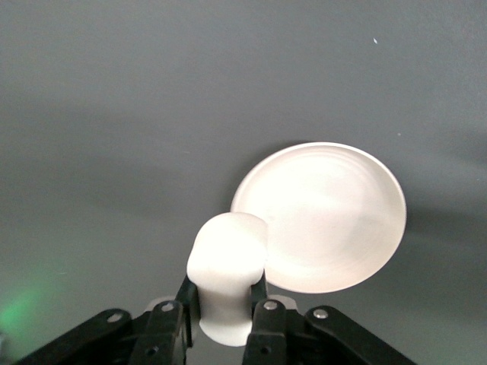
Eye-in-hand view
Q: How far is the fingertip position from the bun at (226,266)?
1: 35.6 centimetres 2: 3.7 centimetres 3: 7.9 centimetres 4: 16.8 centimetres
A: 2
